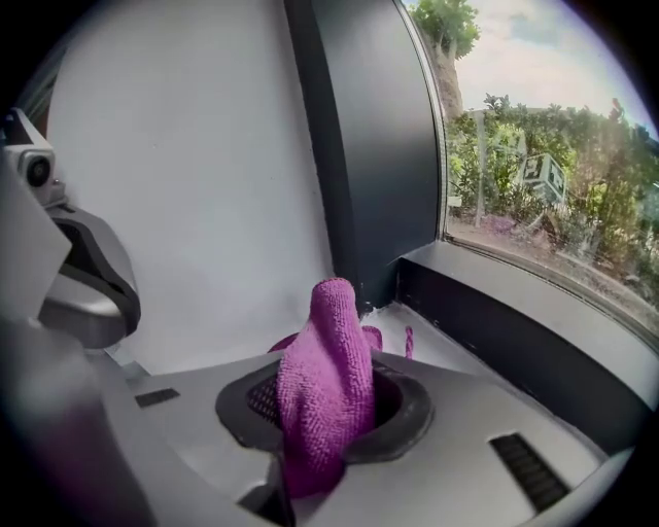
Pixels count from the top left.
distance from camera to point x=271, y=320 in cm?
14.7 centimeters

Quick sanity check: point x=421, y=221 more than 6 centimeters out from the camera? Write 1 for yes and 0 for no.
1

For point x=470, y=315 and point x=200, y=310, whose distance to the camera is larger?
point x=200, y=310

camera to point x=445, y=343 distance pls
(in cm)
10.1 centimeters

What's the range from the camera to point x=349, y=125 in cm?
7.3 centimeters

